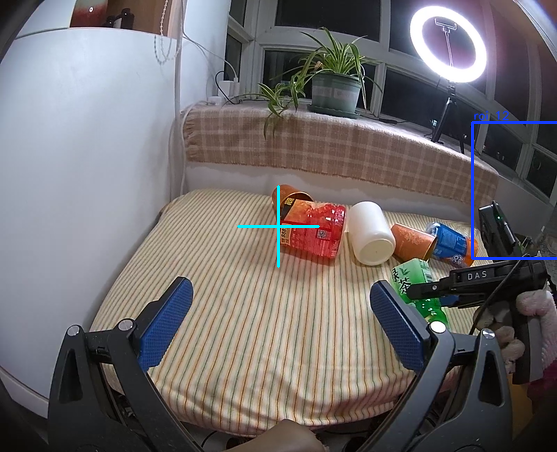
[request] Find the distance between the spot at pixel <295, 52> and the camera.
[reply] 35.6 inches
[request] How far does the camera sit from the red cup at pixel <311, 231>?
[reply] 11.8 inches
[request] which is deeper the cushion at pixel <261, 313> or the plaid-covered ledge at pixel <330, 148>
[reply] the plaid-covered ledge
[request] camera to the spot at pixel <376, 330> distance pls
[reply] 8.9 inches
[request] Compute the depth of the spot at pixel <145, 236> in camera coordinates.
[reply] 15.8 inches
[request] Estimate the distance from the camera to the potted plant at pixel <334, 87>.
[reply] 17.6 inches
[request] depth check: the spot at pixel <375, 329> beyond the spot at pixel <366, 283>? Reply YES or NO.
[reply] NO
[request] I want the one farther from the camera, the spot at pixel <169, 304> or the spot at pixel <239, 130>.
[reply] the spot at pixel <239, 130>
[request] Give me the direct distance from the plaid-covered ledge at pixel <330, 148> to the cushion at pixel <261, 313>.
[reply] 14.3 inches
